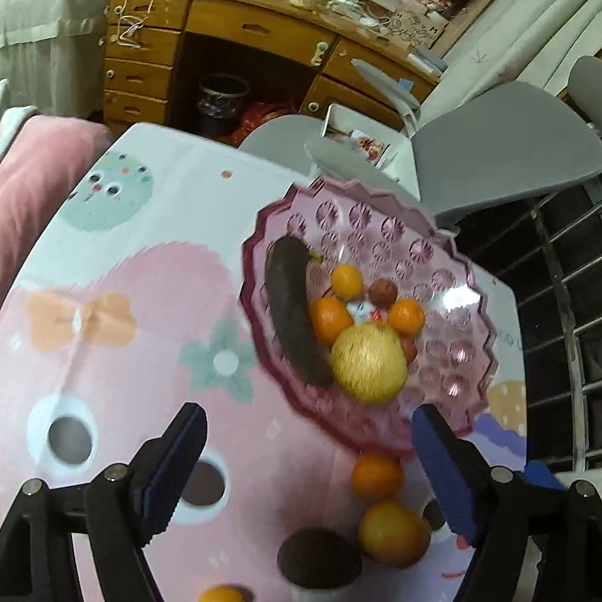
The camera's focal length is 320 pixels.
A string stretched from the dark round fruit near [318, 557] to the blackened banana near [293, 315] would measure 18 centimeters.
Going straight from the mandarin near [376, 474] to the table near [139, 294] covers 26 centimeters.
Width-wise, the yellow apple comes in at 6 centimeters.
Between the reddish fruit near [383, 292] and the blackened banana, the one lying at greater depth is the reddish fruit.
